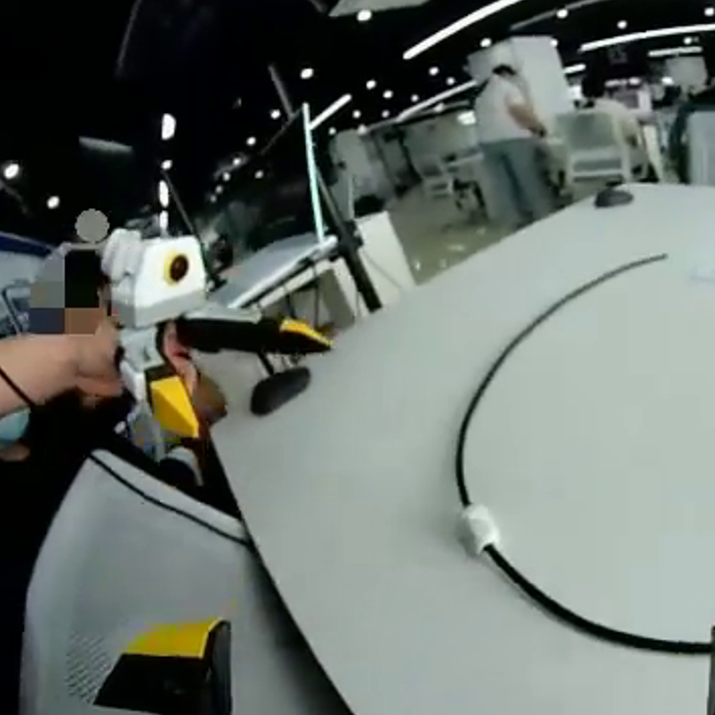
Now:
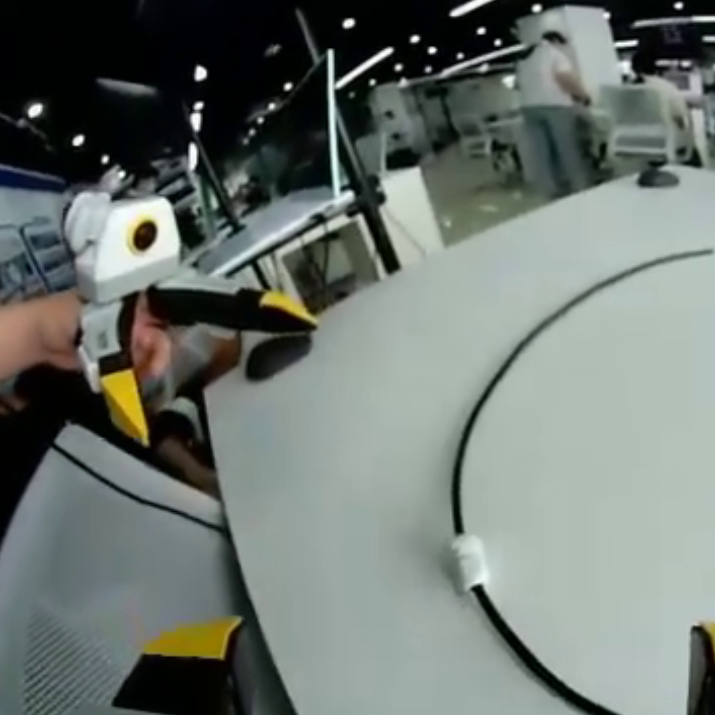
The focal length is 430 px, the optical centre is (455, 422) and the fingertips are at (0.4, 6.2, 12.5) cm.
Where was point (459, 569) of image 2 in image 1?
[471, 533]
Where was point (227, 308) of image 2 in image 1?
[250, 334]
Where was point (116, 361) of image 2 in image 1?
[162, 371]
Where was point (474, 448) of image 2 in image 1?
[473, 438]
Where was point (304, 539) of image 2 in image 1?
[325, 537]
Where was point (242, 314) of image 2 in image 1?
[263, 339]
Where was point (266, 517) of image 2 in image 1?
[288, 521]
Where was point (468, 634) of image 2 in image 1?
[484, 588]
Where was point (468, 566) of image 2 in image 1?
[479, 528]
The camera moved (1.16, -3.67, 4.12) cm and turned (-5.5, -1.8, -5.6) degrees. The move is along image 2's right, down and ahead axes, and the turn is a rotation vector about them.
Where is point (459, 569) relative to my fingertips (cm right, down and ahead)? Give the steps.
In image 1: (471, 533)
Lens distortion: small
Corrected for the turn = (471, 533) rotated by (5.5, 1.8, 5.6) degrees = (475, 492)
Parallax in y = 492 - 569 = -77 px
Pixels from centre = 492 - 422 = 70 px
Depth = (focal length * move down - pixels from centre * move ahead) / parallax = (430 * (-3.67) - 70 * 4.12) / (-77) = (-1578.1 - 288.4) / (-77) = -1866.5 / (-77) = 24.2 cm
Right of the camera ≈ 0.3 cm
Down from the camera ≈ 8.7 cm
From the fingertips = (right, down, depth) - fingertips = (0.3, 8.7, 24.2) - (0.4, 6.2, 12.5) = (-0.1, 2.5, 11.7) cm
Between the fingers? no
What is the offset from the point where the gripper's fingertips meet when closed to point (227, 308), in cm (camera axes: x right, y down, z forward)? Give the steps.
In image 1: (250, 334)
Lens distortion: too large to triangulate
Estimated depth ≈ 26.5 cm
Right of the camera ≈ -16.0 cm
Down from the camera ≈ -8.0 cm
From the fingertips = (right, down, depth) - fingertips = (-16.0, -8.0, 26.5) - (0.4, 6.2, 12.5) = (-16.4, -14.2, 14.0) cm
Between the fingers? no
